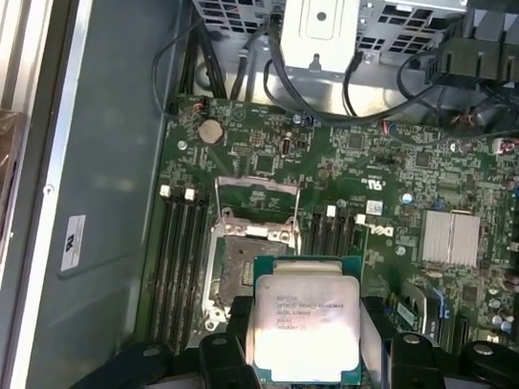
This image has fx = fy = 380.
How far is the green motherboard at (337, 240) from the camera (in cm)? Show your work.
Actual size: about 30.4 cm
Endpoints: (152, 219), (512, 260)
Size in the image = sqrt((512 - 152)^2 + (260 - 219)^2) = 362 px
Depth = focal length * actual size / size in the image = 380 * 30.4 / 362 = 31.9 cm
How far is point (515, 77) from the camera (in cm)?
24.9
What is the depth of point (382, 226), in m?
0.317
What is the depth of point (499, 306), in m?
0.311
